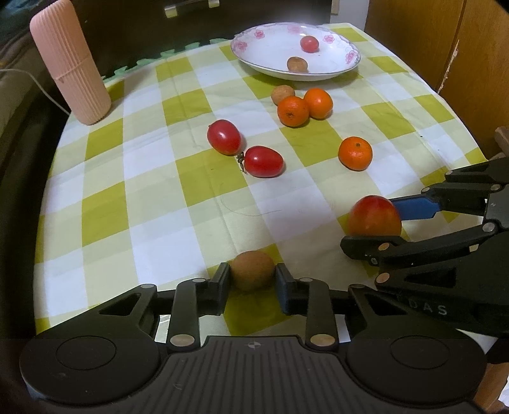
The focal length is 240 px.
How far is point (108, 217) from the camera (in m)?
0.196
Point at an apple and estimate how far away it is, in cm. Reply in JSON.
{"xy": [373, 216], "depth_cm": 15.0}
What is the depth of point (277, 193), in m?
0.204
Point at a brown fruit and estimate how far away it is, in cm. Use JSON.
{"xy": [251, 267], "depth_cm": 14.5}
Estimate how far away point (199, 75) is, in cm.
29.4
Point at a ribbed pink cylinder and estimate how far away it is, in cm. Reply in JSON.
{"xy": [87, 95], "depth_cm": 22.3}
